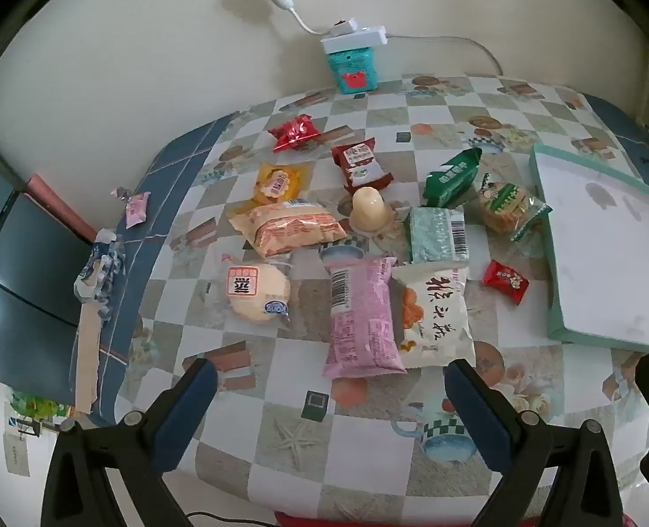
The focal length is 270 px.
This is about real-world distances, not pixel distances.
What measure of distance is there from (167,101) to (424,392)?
2.635 feet

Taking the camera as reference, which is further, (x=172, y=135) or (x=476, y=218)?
(x=172, y=135)

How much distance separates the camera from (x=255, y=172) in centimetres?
38.7

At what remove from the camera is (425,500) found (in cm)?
13.0

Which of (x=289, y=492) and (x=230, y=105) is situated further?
(x=230, y=105)

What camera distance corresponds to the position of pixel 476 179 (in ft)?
0.858

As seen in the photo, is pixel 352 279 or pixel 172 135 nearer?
pixel 352 279

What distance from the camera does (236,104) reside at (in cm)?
54.2

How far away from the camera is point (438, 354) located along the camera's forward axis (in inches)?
7.04

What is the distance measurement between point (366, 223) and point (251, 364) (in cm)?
17.6

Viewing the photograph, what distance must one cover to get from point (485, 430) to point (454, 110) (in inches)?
16.72

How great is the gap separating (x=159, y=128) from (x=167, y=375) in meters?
0.693

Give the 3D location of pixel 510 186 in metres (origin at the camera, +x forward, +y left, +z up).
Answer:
(0.203, -0.176, 0.077)

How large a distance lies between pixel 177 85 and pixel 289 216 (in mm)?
584

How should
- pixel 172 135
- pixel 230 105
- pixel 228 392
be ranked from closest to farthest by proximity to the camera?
pixel 228 392 → pixel 230 105 → pixel 172 135

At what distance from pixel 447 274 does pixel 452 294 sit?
16 mm

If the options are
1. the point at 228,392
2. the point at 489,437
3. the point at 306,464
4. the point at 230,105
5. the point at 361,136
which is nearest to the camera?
the point at 489,437

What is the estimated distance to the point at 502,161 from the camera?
0.861 feet

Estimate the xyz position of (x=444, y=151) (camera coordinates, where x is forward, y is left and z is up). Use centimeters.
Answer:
(29.4, -15.0, 14.4)

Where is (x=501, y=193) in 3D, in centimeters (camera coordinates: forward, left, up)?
(20.6, -16.4, 6.9)

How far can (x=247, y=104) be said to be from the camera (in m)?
0.541

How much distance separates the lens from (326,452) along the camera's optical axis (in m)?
0.174

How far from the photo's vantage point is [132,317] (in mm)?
328
